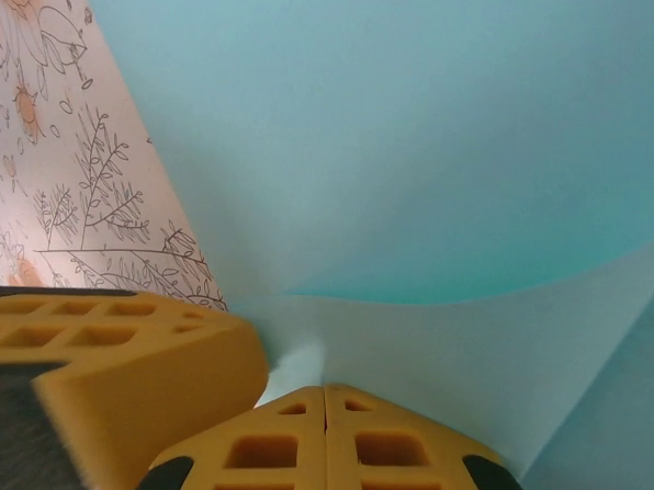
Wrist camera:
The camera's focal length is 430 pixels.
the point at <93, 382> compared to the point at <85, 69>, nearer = The point at <93, 382>
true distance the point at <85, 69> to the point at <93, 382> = 8.8 centimetres
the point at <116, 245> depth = 13.8 centimetres
